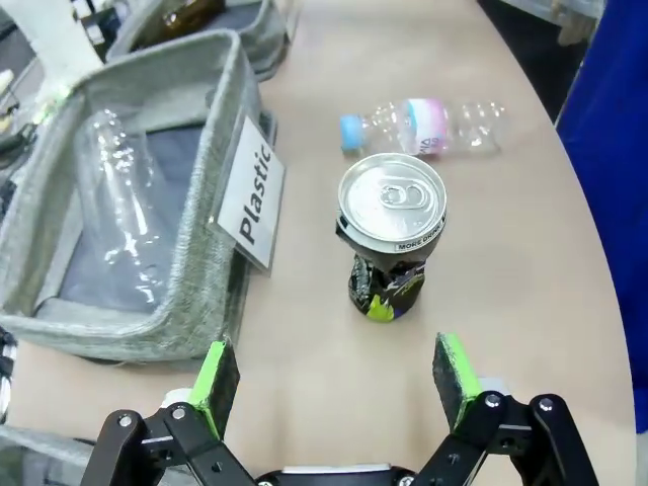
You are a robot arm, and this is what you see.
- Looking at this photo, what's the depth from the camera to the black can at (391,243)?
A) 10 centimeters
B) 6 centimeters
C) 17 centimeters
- C)
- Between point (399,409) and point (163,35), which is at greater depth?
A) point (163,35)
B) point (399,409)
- A)
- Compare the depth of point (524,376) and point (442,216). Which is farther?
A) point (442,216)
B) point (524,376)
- B)
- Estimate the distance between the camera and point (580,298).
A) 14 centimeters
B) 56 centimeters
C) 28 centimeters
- C)
